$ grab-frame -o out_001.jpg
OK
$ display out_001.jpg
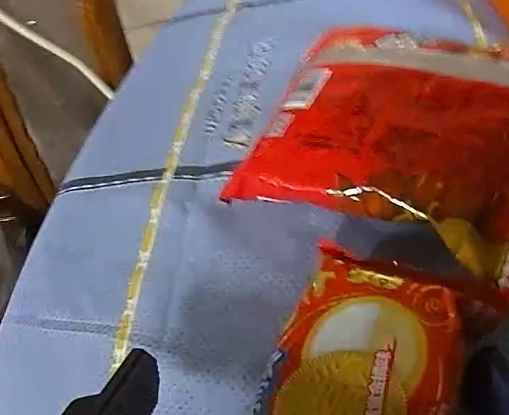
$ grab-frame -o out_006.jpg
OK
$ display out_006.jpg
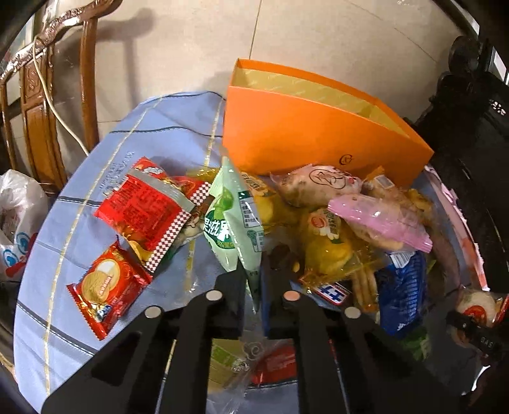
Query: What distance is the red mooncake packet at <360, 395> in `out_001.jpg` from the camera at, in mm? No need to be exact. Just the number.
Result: 90
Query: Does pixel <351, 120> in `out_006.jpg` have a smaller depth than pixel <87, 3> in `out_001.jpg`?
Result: Yes
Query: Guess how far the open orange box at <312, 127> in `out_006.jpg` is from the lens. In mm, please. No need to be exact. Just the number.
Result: 193
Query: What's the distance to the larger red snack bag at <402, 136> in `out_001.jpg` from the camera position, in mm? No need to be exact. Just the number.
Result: 122
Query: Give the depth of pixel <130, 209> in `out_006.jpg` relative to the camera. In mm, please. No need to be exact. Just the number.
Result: 155
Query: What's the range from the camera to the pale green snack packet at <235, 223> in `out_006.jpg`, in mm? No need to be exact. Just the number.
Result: 104
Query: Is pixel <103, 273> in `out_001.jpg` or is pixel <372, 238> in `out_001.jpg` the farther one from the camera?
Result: pixel <103, 273> in `out_001.jpg`
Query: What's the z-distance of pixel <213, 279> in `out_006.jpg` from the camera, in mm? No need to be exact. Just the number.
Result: 166
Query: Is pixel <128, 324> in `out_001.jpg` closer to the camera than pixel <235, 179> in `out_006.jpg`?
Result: No
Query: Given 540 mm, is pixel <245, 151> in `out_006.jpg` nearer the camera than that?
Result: Yes
